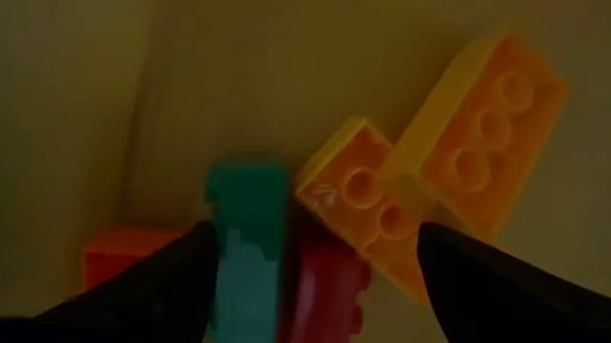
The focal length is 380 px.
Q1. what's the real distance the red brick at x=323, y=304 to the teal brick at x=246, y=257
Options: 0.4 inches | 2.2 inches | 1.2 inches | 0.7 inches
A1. 1.2 inches

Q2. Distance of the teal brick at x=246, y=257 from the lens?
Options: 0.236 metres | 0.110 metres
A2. 0.110 metres

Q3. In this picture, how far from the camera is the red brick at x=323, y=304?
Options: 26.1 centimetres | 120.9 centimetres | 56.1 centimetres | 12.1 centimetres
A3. 12.1 centimetres

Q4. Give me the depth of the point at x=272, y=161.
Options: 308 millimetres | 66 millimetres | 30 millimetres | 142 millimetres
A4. 142 millimetres

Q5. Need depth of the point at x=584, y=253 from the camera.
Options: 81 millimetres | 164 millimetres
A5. 164 millimetres

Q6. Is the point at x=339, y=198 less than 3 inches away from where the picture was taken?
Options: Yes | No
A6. No

